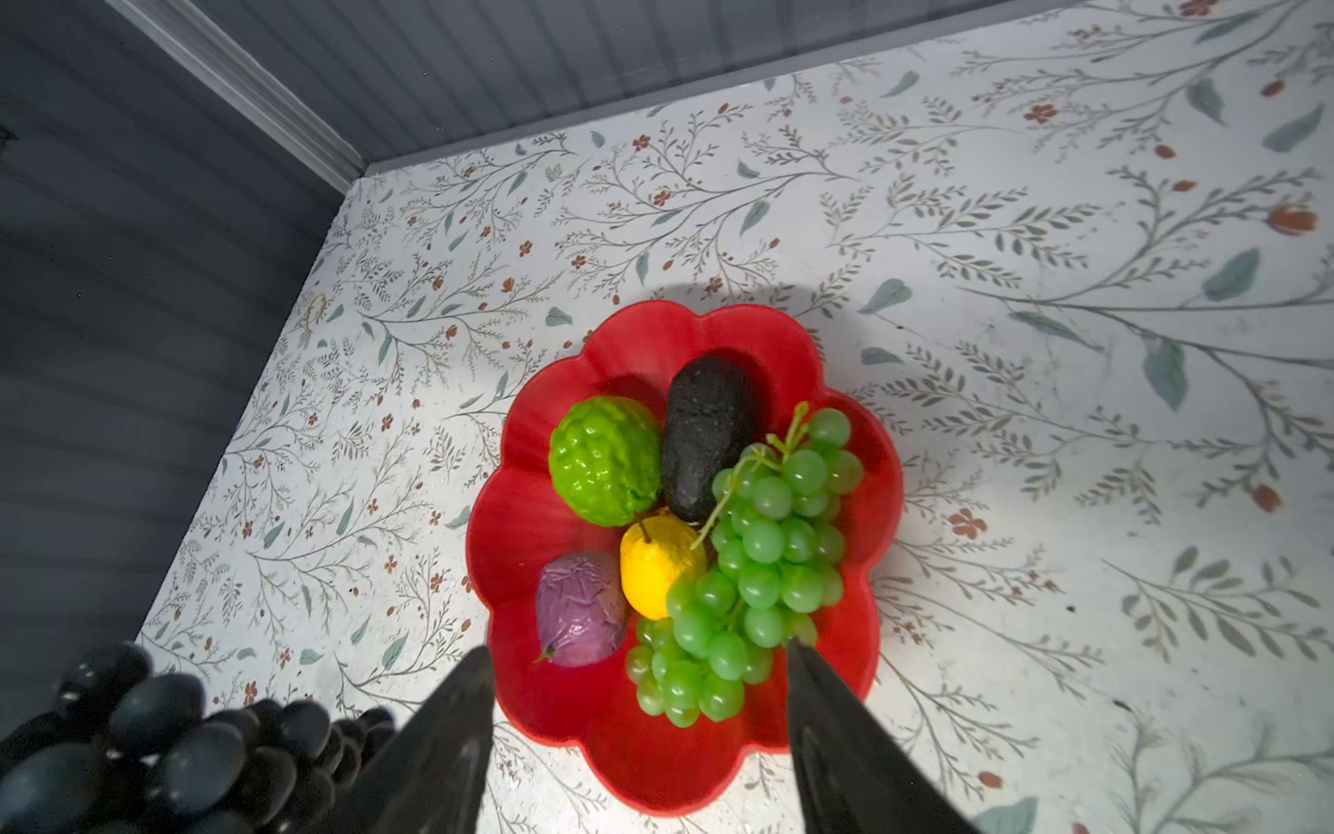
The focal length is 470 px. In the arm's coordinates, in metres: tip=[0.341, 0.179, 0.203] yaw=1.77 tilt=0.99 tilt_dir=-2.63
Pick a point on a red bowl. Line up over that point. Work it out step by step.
Red bowl: pixel (664, 769)
Spot straight below the gripper: (768, 659)
Error right in the picture ≈ -0.057 m
Error up in the picture ≈ -0.044 m
Picture right, in the arm's axes = (cos(yaw), sin(yaw)) = (cos(1.77), sin(1.77)) = (-0.198, 0.980)
Picture up, in the arm's axes = (-sin(yaw), cos(yaw)) = (-0.980, -0.198)
Move = error right · picture right + error up · picture up = -0.057 · (-0.198, 0.980) + (-0.044) · (-0.980, -0.198) = (0.054, -0.047) m
Target = tip + move = (0.341, 0.179) + (0.054, -0.047) = (0.395, 0.132) m
Distance to move = √(0.054² + (-0.047)²) = 0.072 m
Lined up before the move (within 0.02 m)? 0.072 ≥ 0.02, so no
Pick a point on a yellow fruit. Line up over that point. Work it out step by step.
Yellow fruit: pixel (660, 560)
Spot straight below the gripper: (768, 659)
Error right in the picture ≈ -0.049 m
Error up in the picture ≈ 0.042 m
Picture right, in the arm's axes = (cos(yaw), sin(yaw)) = (cos(1.77), sin(1.77)) = (-0.198, 0.980)
Picture up, in the arm's axes = (-sin(yaw), cos(yaw)) = (-0.980, -0.198)
Move = error right · picture right + error up · picture up = -0.049 · (-0.198, 0.980) + 0.042 · (-0.980, -0.198) = (-0.031, -0.056) m
Target = tip + move = (0.341, 0.179) + (-0.031, -0.056) = (0.310, 0.123) m
Distance to move = √((-0.031)² + (-0.056)²) = 0.064 m
Lined up before the move (within 0.02 m)? 0.064 ≥ 0.02, so no
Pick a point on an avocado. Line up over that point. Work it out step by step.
Avocado: pixel (711, 397)
Spot straight below the gripper: (768, 659)
Error right in the picture ≈ -0.015 m
Error up in the picture ≈ 0.121 m
Picture right, in the arm's axes = (cos(yaw), sin(yaw)) = (cos(1.77), sin(1.77)) = (-0.198, 0.980)
Picture up, in the arm's axes = (-sin(yaw), cos(yaw)) = (-0.980, -0.198)
Move = error right · picture right + error up · picture up = -0.015 · (-0.198, 0.980) + 0.121 · (-0.980, -0.198) = (-0.116, -0.039) m
Target = tip + move = (0.341, 0.179) + (-0.116, -0.039) = (0.225, 0.140) m
Distance to move = √((-0.116)² + (-0.039)²) = 0.122 m
Lined up before the move (within 0.02 m)? 0.122 ≥ 0.02, so no
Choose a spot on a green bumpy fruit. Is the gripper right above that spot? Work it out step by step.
Green bumpy fruit: pixel (604, 438)
Spot straight below the gripper: (768, 659)
Error right in the picture ≈ -0.074 m
Error up in the picture ≈ 0.104 m
Picture right, in the arm's axes = (cos(yaw), sin(yaw)) = (cos(1.77), sin(1.77)) = (-0.198, 0.980)
Picture up, in the arm's axes = (-sin(yaw), cos(yaw)) = (-0.980, -0.198)
Move = error right · picture right + error up · picture up = -0.074 · (-0.198, 0.980) + 0.104 · (-0.980, -0.198) = (-0.087, -0.093) m
Target = tip + move = (0.341, 0.179) + (-0.087, -0.093) = (0.254, 0.086) m
Distance to move = √((-0.087)² + (-0.093)²) = 0.127 m
Lined up (within 0.02 m)? 0.127 ≥ 0.02, so no
